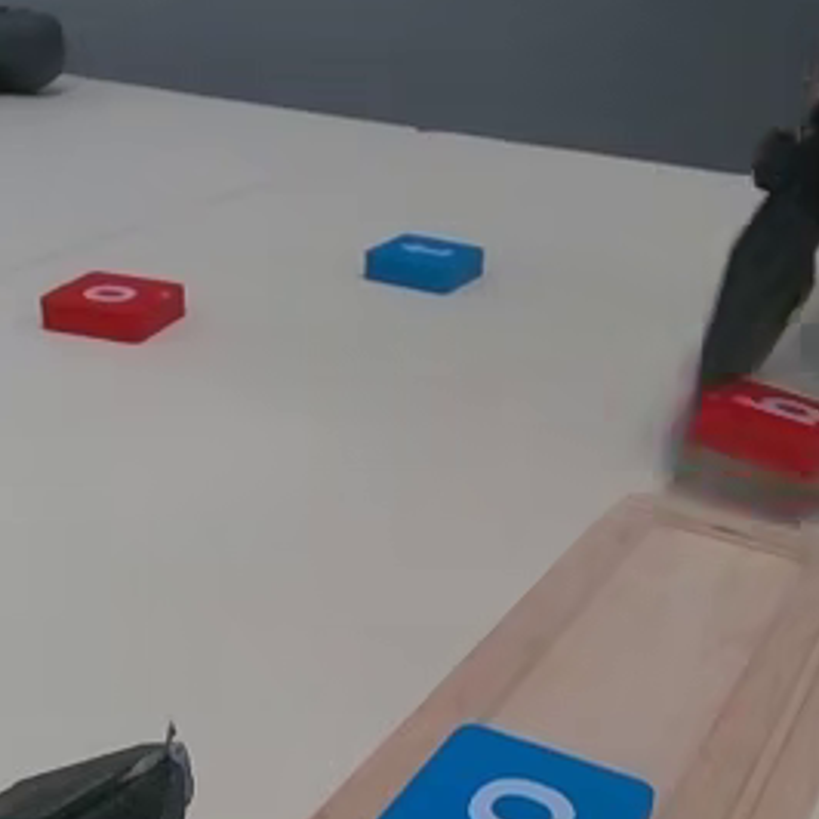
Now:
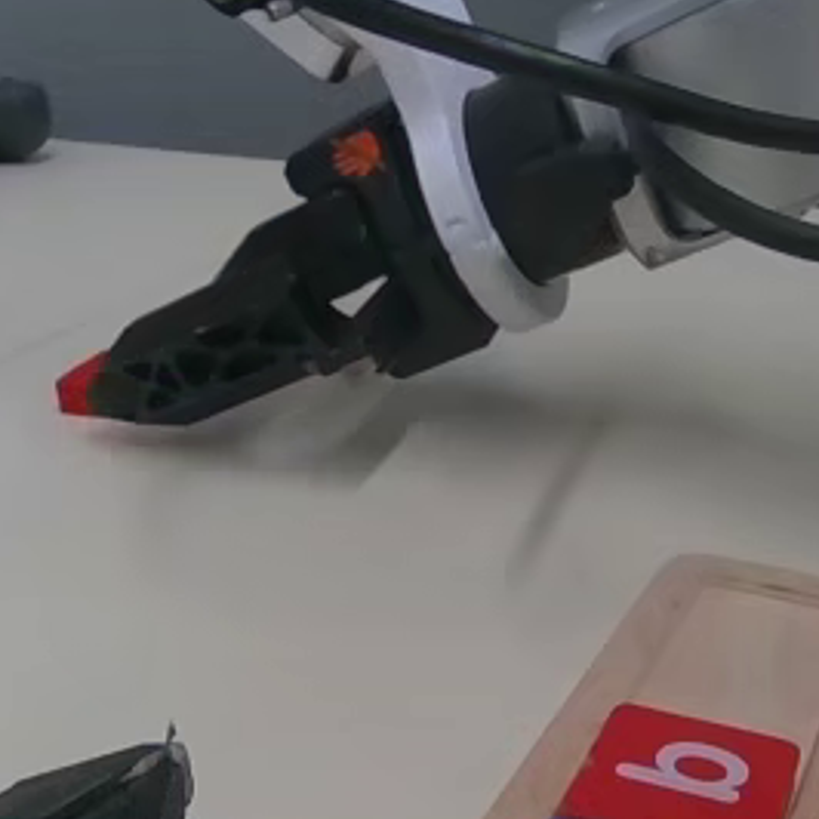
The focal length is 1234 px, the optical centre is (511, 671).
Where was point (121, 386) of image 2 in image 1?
moved
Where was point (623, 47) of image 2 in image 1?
moved
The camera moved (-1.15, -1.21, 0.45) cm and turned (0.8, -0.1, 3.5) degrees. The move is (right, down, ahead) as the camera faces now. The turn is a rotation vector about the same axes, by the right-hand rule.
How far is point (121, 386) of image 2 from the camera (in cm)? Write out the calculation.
Same point in image 1: it moved, so can't triangulate
Depth by eye ≈ 32.2 cm
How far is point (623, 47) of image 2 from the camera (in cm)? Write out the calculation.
Same point in image 1: it moved, so can't triangulate
Depth by eye ≈ 25.6 cm
